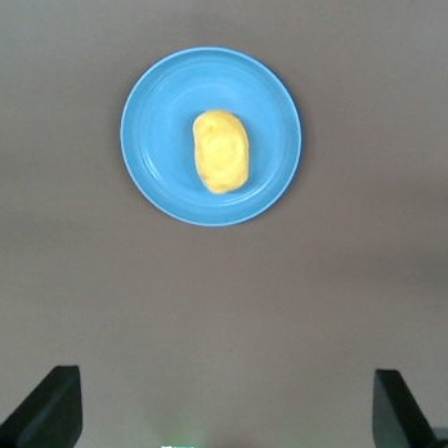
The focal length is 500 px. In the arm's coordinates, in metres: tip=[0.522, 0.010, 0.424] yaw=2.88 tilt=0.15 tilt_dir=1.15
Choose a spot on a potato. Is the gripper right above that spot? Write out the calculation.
Potato: pixel (220, 152)
Going straight down, the gripper lands at: (260, 155)
Error right in the image ≈ -0.040 m
Error up in the image ≈ 0.011 m
Image right, in the arm's axes = (cos(yaw), sin(yaw)) = (cos(2.88), sin(2.88)) = (-0.966, 0.259)
Image up, in the arm's axes = (-sin(yaw), cos(yaw)) = (-0.259, -0.966)
Move = error right * image right + error up * image up = -0.040 * (-0.966, 0.259) + 0.011 * (-0.259, -0.966) = (0.036, -0.021) m
New position = tip + move = (0.522, 0.010) + (0.036, -0.021) = (0.558, -0.011) m
Length of the move = sqrt(0.036^2 + (-0.021)^2) = 0.042 m
Lined up (within 0.02 m)? 0.042 >= 0.02, so no
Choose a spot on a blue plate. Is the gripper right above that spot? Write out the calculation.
Blue plate: pixel (152, 101)
Going straight down, the gripper lands at: (260, 155)
Error right in the image ≈ -0.118 m
Error up in the image ≈ 0.063 m
Image right, in the arm's axes = (cos(yaw), sin(yaw)) = (cos(2.88), sin(2.88)) = (-0.966, 0.259)
Image up, in the arm's axes = (-sin(yaw), cos(yaw)) = (-0.259, -0.966)
Move = error right * image right + error up * image up = -0.118 * (-0.966, 0.259) + 0.063 * (-0.259, -0.966) = (0.098, -0.091) m
New position = tip + move = (0.522, 0.010) + (0.098, -0.091) = (0.620, -0.081) m
Length of the move = sqrt(0.098^2 + (-0.091)^2) = 0.134 m
Lined up (within 0.02 m)? 0.134 >= 0.02, so no
